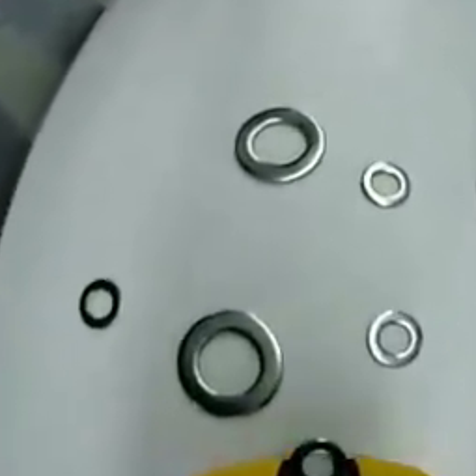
Can the hand, opened 0.05 meters, get around the washer at x=245, y=325? Return a boolean.
true
Camera-to-washer at x=245, y=325 range?
0.132 meters
